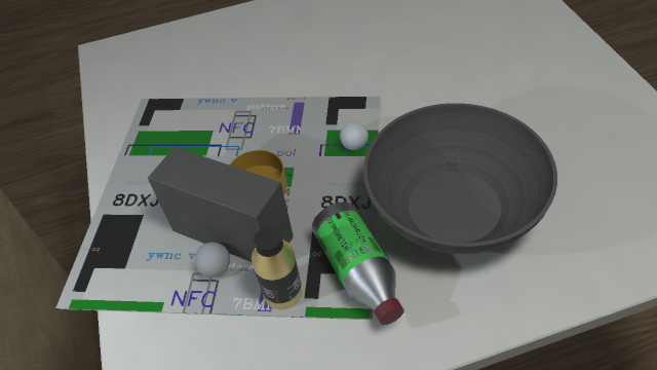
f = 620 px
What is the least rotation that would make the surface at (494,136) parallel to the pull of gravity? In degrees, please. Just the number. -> 32
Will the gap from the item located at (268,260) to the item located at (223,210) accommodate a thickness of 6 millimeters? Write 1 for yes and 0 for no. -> 1
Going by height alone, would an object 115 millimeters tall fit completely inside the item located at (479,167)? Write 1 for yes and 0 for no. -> 0
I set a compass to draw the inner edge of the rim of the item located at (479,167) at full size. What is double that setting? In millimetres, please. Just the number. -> 217
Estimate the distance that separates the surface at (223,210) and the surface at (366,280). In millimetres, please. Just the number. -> 180
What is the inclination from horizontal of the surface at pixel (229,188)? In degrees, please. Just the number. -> 0
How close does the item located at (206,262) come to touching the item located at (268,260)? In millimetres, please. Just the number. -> 48
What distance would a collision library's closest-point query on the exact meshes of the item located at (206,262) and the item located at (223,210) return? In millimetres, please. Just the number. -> 5
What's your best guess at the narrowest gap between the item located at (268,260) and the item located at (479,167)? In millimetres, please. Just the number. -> 107
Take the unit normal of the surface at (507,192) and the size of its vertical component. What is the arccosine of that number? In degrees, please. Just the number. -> 42
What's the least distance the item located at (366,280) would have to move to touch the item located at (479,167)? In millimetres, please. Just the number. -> 23
